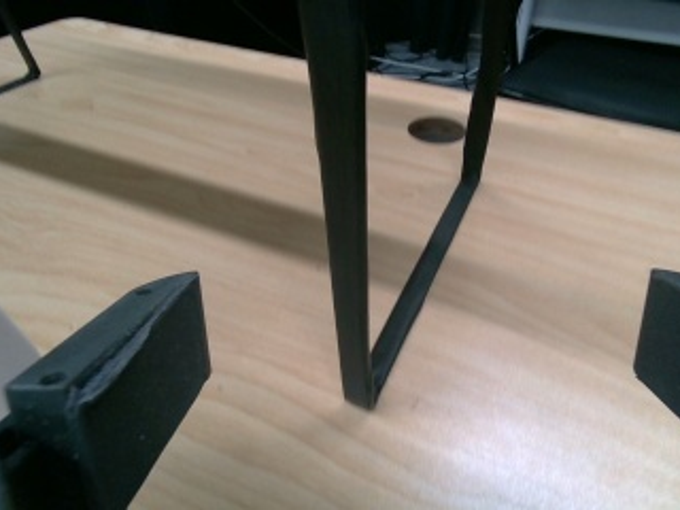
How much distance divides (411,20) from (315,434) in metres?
2.29

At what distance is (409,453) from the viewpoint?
174 mm

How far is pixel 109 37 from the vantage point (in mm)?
540

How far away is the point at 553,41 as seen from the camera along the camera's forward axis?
1033 mm

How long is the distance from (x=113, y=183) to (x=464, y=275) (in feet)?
0.78

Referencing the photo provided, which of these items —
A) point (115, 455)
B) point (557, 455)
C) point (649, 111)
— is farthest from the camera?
point (649, 111)

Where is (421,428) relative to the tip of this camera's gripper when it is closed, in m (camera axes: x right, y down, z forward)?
(0.015, 0.060, 0.070)

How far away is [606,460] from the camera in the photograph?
0.17 meters

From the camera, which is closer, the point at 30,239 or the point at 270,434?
the point at 270,434

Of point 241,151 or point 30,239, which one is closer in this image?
point 30,239

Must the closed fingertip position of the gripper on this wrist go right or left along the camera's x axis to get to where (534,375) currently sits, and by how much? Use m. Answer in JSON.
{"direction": "right", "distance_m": 0.067}

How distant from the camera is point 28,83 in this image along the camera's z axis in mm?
448

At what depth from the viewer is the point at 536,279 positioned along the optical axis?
236mm

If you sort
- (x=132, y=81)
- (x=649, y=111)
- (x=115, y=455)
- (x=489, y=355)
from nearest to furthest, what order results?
(x=115, y=455) < (x=489, y=355) < (x=132, y=81) < (x=649, y=111)

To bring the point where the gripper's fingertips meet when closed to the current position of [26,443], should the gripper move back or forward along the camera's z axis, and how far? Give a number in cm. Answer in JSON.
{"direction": "back", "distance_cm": 5.3}

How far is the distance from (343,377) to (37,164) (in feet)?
0.97

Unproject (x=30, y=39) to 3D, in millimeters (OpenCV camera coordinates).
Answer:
(-340, -239, 538)

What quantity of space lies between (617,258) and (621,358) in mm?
70

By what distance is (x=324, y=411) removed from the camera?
0.623 feet

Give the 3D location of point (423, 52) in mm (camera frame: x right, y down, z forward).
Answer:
(400, -961, 2162)

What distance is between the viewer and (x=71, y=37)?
1.775 ft

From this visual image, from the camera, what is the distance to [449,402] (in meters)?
0.19

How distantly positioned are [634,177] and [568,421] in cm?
20.3

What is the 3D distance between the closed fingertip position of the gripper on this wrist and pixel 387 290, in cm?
12.5

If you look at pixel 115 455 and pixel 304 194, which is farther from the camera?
pixel 304 194

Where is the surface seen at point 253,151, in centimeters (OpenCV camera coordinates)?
(-6.3, -7.6, 34.7)

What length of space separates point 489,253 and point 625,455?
0.12 meters
